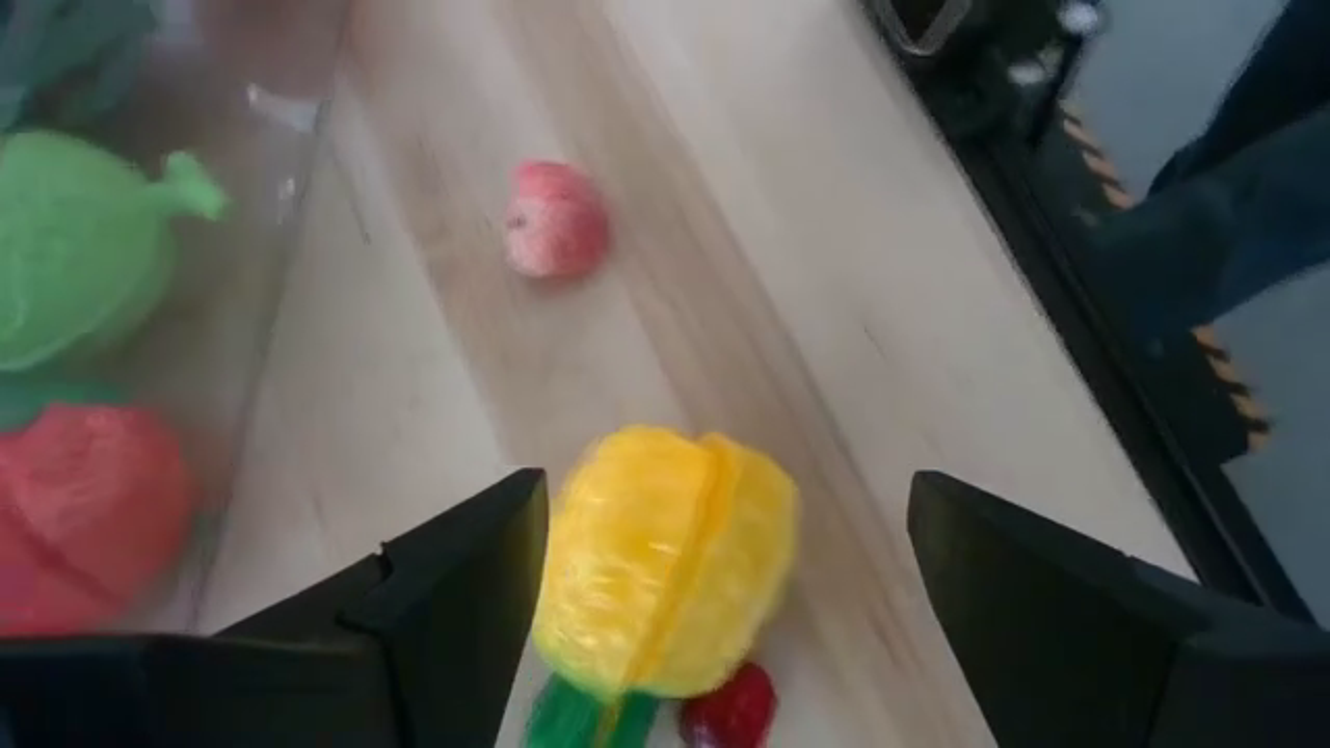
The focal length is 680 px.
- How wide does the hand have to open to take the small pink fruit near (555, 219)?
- 24 millimeters
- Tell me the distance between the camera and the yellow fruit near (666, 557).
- Estimated at 120 millimeters.
